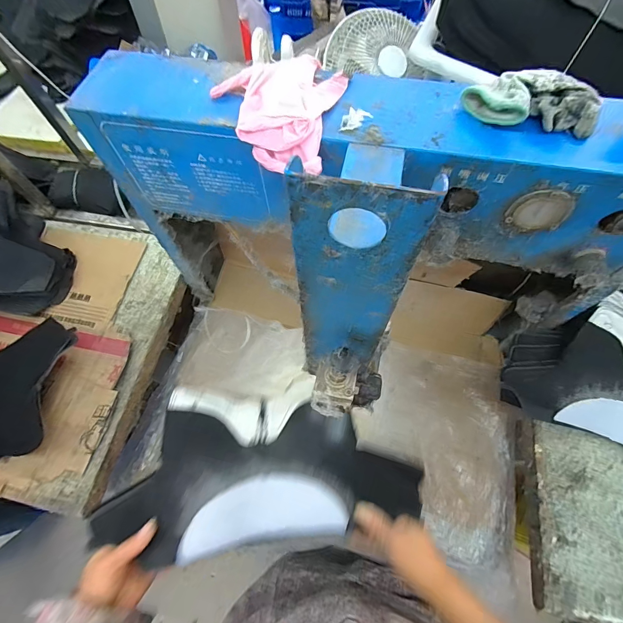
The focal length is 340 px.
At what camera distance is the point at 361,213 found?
13.5 centimetres

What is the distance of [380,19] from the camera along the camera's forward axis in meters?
0.576

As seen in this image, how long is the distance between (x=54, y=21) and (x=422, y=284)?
96.1cm

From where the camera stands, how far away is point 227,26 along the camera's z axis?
805mm

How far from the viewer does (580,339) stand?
1.688ft

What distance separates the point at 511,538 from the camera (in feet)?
1.838

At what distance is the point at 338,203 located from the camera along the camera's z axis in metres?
0.132

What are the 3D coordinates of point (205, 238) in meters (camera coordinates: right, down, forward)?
(-0.217, -0.151, 0.691)

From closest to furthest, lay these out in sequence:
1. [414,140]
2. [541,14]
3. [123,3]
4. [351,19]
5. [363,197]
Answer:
[363,197] → [414,140] → [541,14] → [351,19] → [123,3]

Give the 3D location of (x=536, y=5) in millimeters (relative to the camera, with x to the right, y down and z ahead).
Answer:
(286, -388, 426)

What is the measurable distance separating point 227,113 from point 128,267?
45.1cm

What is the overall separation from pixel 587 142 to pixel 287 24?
1006mm

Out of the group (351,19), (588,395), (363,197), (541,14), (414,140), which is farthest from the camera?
(351,19)

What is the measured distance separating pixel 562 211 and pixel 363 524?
0.406 meters

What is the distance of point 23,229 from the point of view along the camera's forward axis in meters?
0.641

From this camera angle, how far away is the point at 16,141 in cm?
82.4

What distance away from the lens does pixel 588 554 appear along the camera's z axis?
489mm

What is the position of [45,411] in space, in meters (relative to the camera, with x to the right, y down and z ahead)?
(-0.449, 0.168, 0.566)

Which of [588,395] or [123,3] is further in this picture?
[123,3]

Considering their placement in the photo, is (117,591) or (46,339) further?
(46,339)

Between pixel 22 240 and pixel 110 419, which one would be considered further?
pixel 22 240

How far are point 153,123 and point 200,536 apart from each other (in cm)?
45.0

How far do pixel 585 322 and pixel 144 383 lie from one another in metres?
0.729
